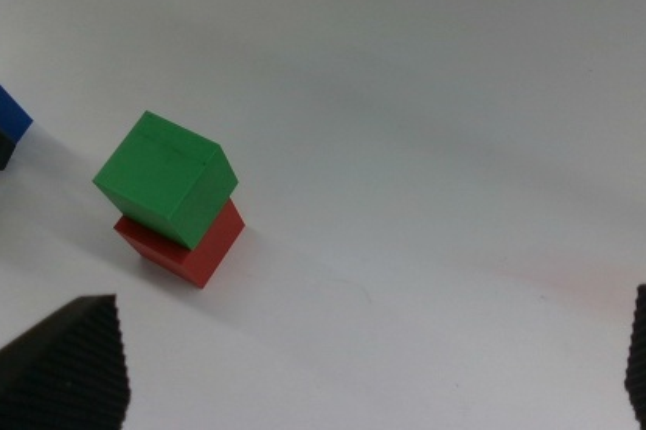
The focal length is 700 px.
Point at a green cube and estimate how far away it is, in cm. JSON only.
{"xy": [166, 180], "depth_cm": 38.4}
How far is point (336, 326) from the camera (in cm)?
43.9
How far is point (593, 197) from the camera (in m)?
0.47
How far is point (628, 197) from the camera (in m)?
0.47
